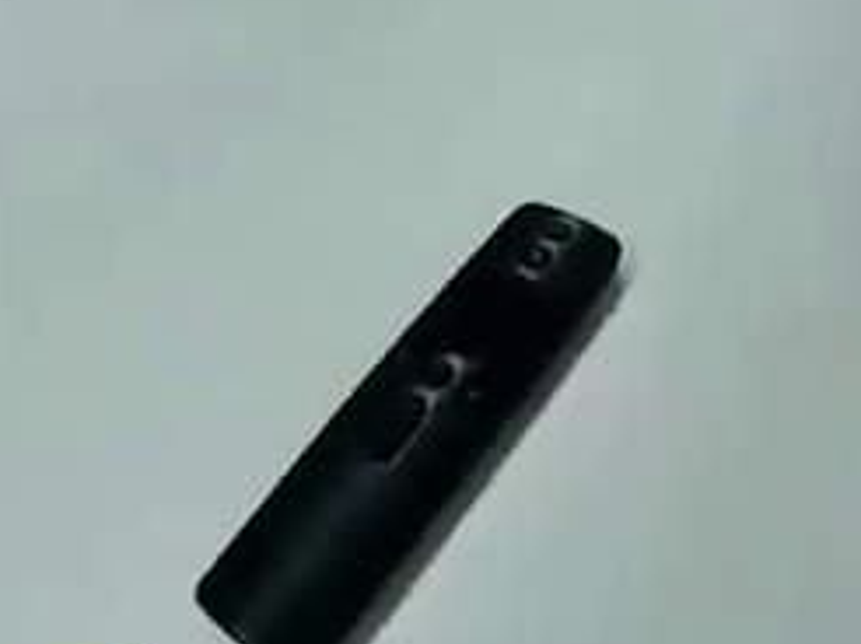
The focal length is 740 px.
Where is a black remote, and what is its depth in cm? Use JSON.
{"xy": [313, 558], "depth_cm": 16.4}
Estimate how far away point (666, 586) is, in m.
0.17
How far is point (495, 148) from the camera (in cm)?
26.0
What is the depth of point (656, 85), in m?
0.28
